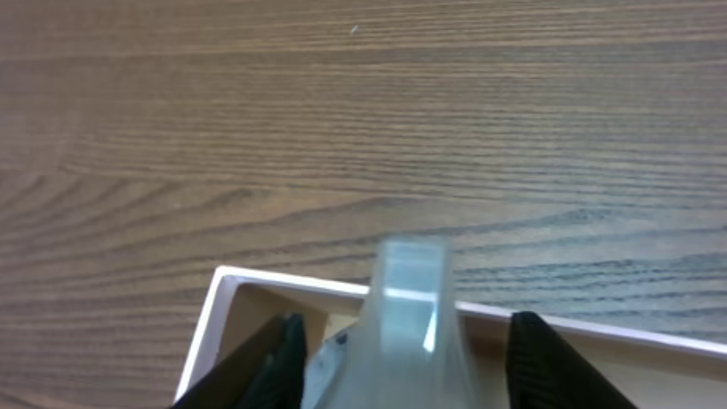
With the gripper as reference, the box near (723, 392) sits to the right.
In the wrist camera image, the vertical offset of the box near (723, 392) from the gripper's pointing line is 10.2 cm down.
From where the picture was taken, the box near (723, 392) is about 20.5 cm away.
